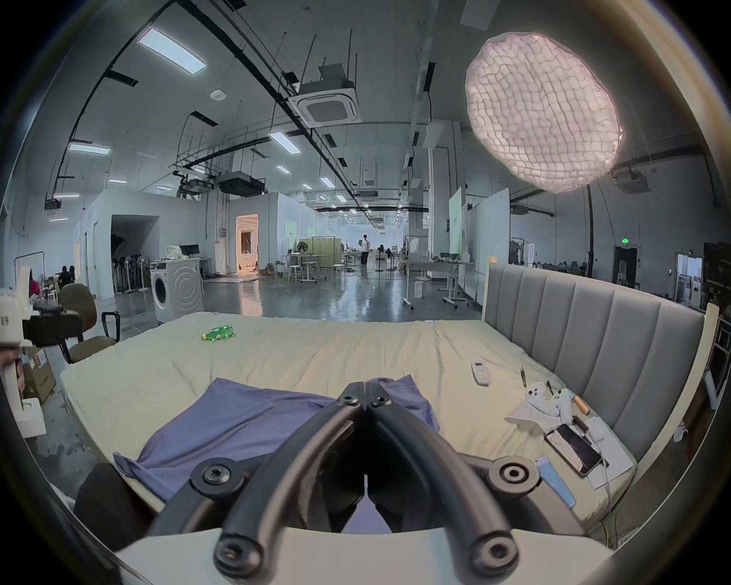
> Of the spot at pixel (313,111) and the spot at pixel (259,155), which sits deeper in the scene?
the spot at pixel (259,155)
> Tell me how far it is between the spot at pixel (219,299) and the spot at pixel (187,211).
4.64 metres
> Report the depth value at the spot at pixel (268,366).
0.70 metres
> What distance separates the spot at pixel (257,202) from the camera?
6.78 metres
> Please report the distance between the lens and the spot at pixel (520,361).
0.67 metres
